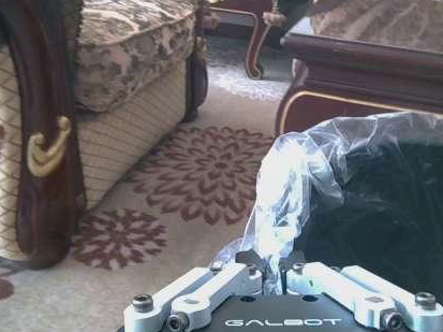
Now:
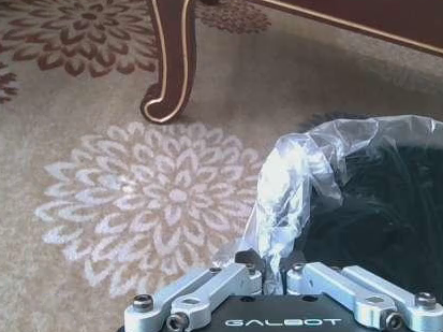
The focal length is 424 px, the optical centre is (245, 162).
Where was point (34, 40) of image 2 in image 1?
[178, 192]
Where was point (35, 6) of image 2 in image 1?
[177, 161]
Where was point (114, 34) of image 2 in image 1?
[242, 181]
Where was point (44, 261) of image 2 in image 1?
out of view
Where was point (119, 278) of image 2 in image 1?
out of view
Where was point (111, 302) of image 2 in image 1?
out of view
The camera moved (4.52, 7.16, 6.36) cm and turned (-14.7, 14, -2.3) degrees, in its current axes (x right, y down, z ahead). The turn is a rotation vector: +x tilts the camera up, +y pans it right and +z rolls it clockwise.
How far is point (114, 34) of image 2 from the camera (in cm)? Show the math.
In image 1: (242, 181)
Lens distortion: small
Corrected for the turn = (242, 181) rotated by (14.7, -14, 2.3) degrees = (136, 67)
Shift in y = 67 - 34 = 33 px
Pixels from centre = 67 - 162 = -95 px
Depth = (focal length × move down - pixels from centre × move ahead) / shift = (424 × 7.16 - (-95) × 6.36) / 33 = (3035.84 - (-604.2)) / 33 = 3640.04 / 33 = 110.3 cm
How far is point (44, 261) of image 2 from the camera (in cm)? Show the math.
In image 1: out of view, so can't triangulate
Depth by eye ≈ 60.5 cm
